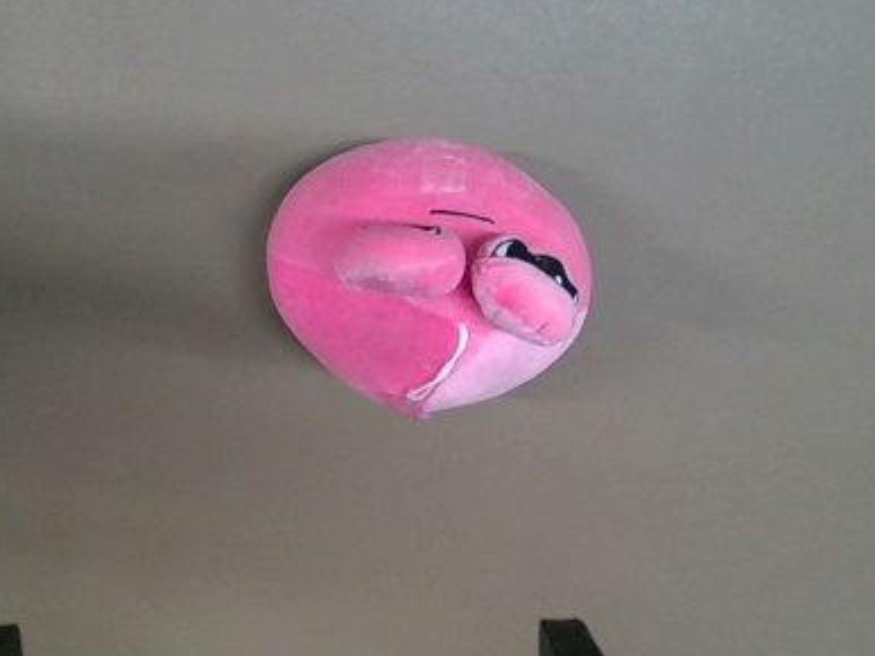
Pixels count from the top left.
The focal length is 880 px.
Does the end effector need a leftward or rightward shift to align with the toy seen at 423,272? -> right
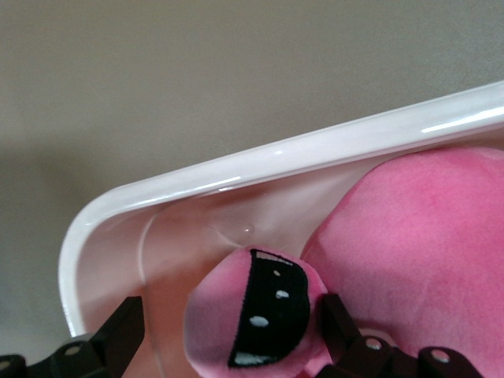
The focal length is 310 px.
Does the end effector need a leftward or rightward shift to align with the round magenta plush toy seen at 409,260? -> right
